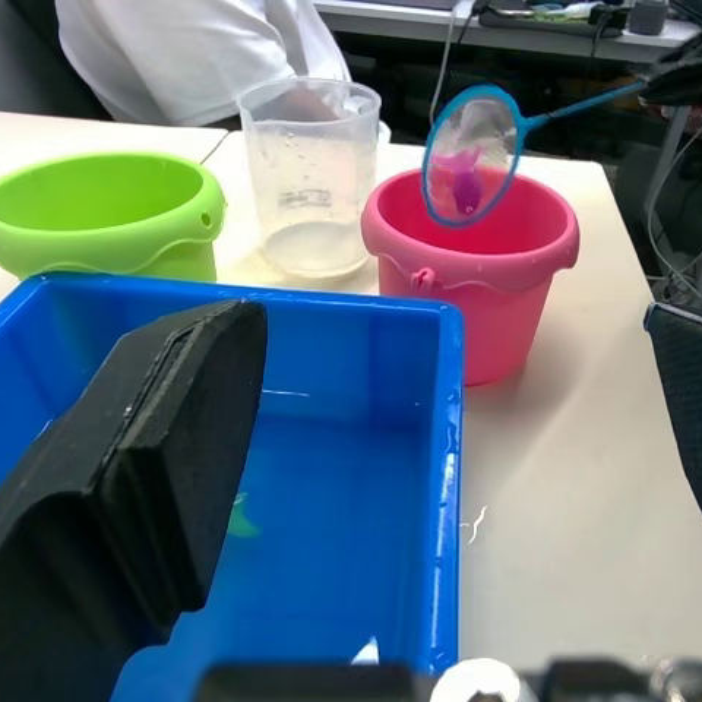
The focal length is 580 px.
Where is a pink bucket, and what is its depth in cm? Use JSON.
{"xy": [493, 266], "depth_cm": 26.0}
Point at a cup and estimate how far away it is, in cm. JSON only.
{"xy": [312, 179], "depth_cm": 36.0}
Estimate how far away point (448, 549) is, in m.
0.17
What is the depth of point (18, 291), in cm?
24.3
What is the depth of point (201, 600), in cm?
6.9
